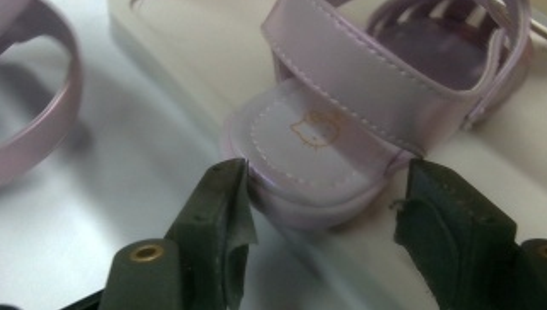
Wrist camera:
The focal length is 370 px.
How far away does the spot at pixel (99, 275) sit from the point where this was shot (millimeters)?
Maybe 108 millimeters.
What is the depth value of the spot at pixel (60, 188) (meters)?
It's roughly 0.123 meters from the lens.
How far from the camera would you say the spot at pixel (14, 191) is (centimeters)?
Looks like 11.9 centimeters.
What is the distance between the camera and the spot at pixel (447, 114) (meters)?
0.106 meters, roughly.
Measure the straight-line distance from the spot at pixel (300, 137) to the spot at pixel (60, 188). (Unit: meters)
0.081 meters or so.
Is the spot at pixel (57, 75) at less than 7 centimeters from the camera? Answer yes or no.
no
